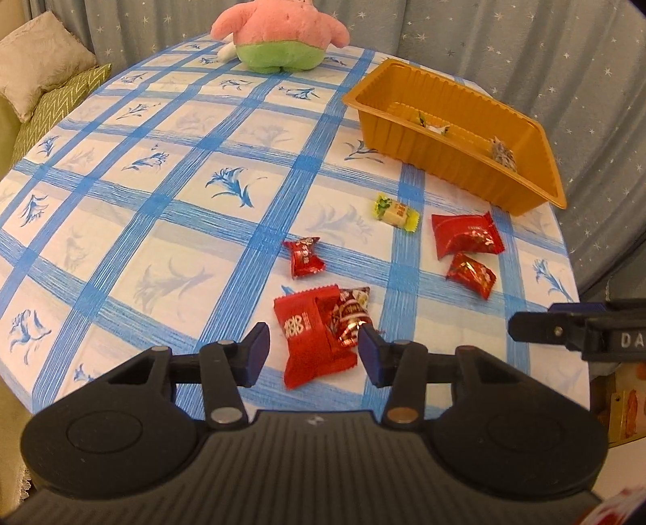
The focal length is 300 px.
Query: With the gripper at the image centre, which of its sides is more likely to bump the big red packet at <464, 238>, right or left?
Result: Right
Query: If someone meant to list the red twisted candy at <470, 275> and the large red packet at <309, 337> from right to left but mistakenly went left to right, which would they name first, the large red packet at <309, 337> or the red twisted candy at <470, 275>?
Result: The large red packet
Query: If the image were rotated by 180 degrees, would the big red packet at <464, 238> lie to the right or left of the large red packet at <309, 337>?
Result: Left
